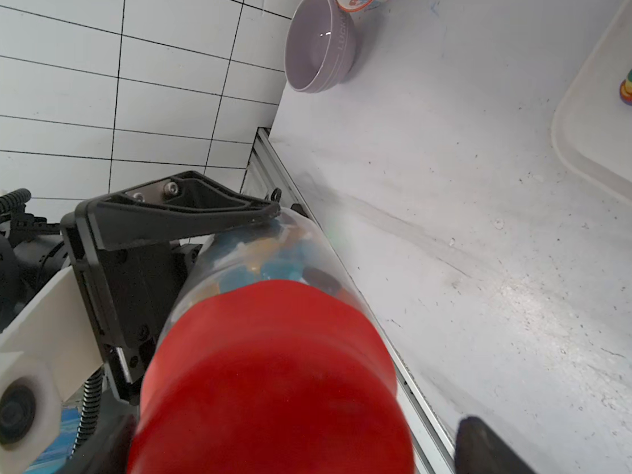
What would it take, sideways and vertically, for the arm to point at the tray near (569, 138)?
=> 20.1 centimetres right, then 1.2 centimetres up.
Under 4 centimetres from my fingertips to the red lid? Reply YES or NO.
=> YES.
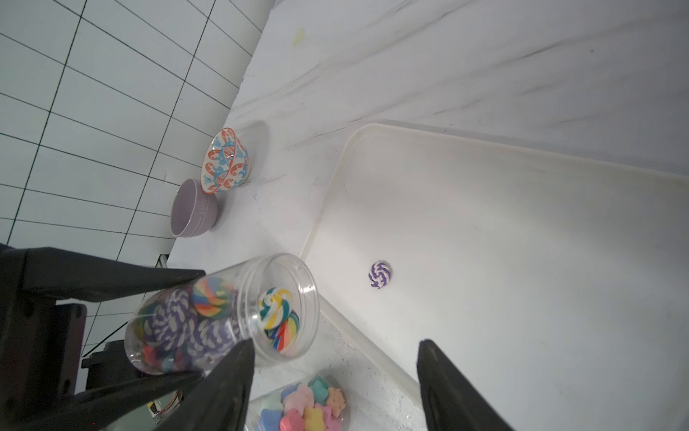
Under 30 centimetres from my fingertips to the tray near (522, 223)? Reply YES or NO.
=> YES.
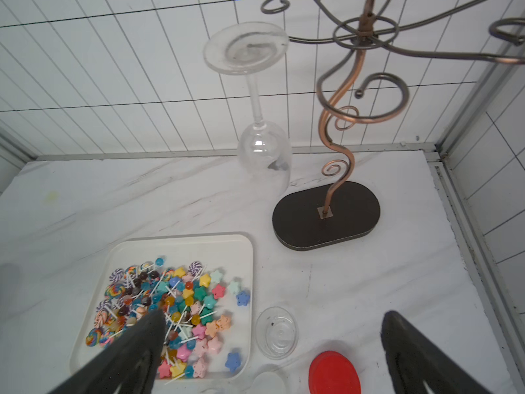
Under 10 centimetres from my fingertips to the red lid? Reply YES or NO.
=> NO.
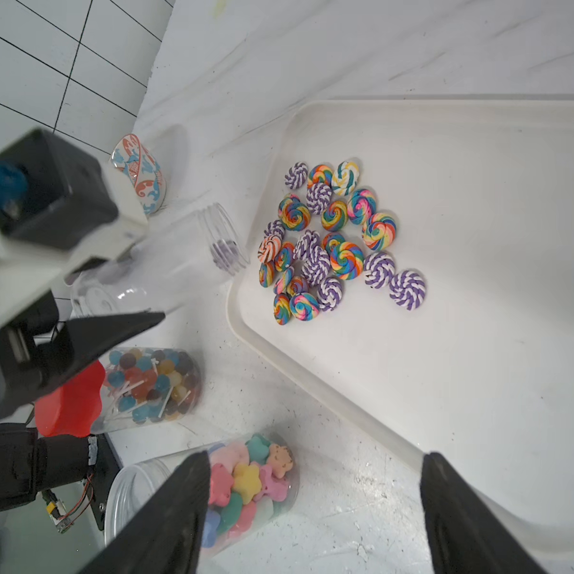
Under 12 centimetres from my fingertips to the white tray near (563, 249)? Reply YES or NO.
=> NO.
